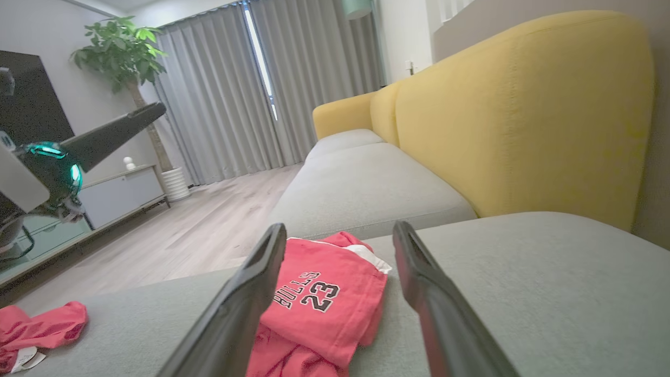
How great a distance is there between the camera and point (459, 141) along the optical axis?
68.8 centimetres

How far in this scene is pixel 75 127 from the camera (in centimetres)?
235.5

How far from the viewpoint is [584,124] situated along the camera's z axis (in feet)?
1.567

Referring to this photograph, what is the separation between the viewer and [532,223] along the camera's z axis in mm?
399

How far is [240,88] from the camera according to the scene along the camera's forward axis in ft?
11.577

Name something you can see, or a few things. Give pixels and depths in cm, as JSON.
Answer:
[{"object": "yellow backrest", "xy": [520, 111], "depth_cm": 49.0}, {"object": "potted plant", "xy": [119, 52], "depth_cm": 260.7}]

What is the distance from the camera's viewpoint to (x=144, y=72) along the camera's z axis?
2.759 m

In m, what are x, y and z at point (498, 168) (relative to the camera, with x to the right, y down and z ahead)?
(0.335, -0.040, 0.546)

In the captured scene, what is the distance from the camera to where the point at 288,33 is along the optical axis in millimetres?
3347

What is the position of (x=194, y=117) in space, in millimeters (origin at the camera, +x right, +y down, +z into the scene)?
(-1881, -940, 3635)

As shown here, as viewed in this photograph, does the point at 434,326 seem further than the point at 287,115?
No

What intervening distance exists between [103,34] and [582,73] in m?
3.602

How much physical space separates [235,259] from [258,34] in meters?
3.042

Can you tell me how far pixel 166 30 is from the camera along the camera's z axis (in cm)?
336.6

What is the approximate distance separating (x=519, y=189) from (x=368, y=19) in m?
3.408

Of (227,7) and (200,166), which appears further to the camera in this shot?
(200,166)

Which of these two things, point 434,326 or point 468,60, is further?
point 468,60

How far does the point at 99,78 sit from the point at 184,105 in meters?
0.956
